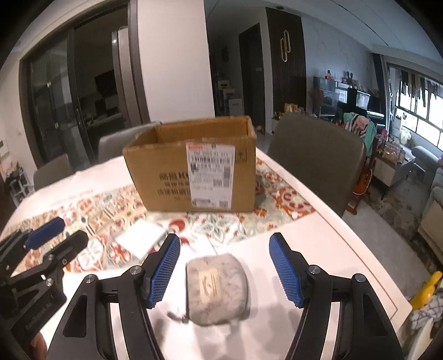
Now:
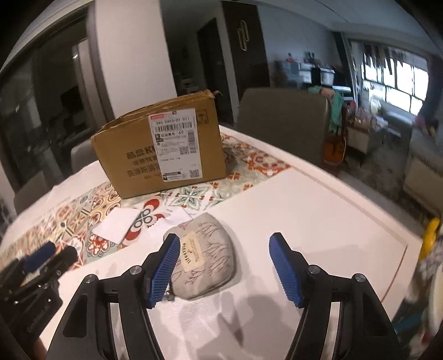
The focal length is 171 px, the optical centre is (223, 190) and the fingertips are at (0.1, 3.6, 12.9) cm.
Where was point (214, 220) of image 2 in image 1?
[236, 261]
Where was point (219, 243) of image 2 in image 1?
[237, 286]
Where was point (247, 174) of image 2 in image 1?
[273, 212]
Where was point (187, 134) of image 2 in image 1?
[223, 169]
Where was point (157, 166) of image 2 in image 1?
[189, 191]
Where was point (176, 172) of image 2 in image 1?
[206, 200]
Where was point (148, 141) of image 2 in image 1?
[183, 167]
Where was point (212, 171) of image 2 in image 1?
[240, 205]
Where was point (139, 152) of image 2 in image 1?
[173, 175]
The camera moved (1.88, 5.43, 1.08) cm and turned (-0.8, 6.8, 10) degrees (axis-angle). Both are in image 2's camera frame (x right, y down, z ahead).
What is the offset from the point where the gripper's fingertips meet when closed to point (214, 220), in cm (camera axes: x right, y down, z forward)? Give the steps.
Match in image 1: (236, 261)
Lens distortion: too large to triangulate
Depth by eye ≈ 20.3 cm
Right of the camera = (x − centre x) × depth ÷ focal length = (214 − 223) × 20.3 ÷ 171 = -1.1 cm
Down from the camera = (y − centre y) × depth ÷ focal length = (220 − 190) × 20.3 ÷ 171 = 3.6 cm
From the fingertips = (right, down, depth) − fingertips = (-1.1, 3.6, 20.3) − (0.1, 3.6, 12.9) = (-1.2, 0.0, 7.4) cm
Between the fingers? no
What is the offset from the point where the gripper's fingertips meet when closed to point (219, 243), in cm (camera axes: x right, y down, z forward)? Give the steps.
Match in image 1: (237, 286)
Lens distortion: too large to triangulate
Depth by eye ≈ 17.6 cm
Right of the camera ≈ -0.5 cm
Down from the camera ≈ 5.6 cm
From the fingertips = (right, down, depth) − fingertips = (-0.5, 5.6, 17.6) − (0.1, 3.6, 12.9) = (-0.6, 2.0, 4.7) cm
Between the fingers? no
